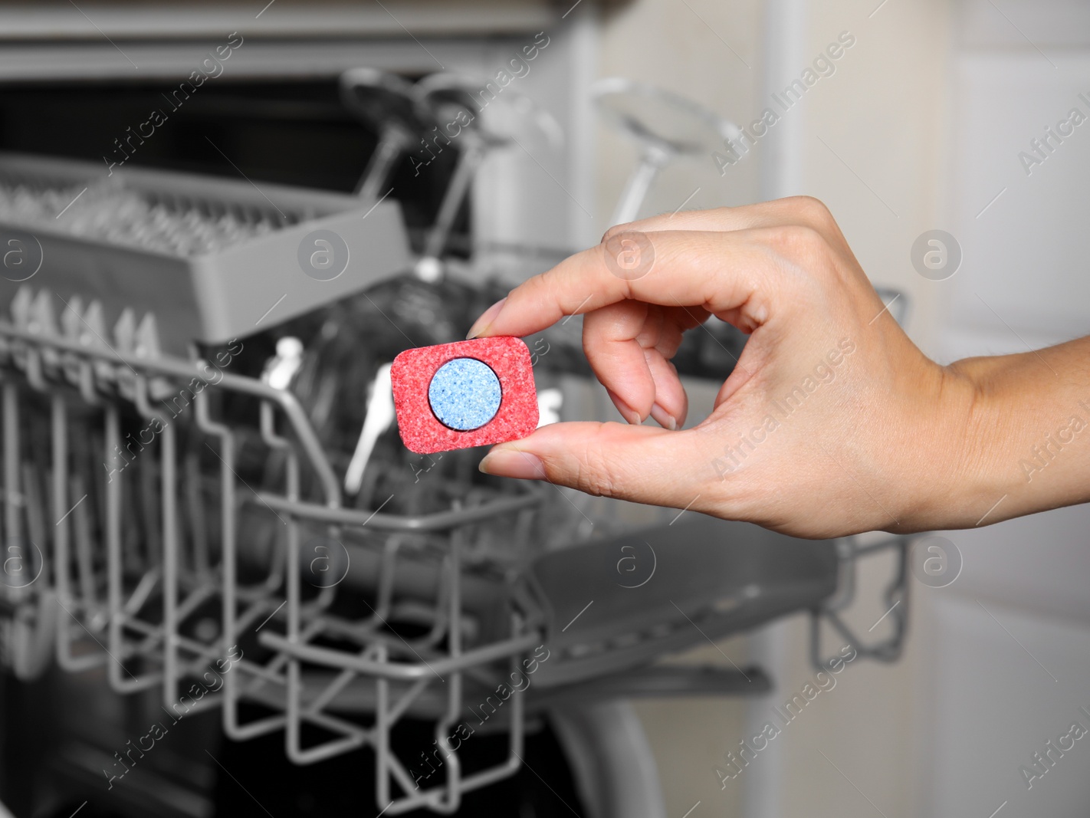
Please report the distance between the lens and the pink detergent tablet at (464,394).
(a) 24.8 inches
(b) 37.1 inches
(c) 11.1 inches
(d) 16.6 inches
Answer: d
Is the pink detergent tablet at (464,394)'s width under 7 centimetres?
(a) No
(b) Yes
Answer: b
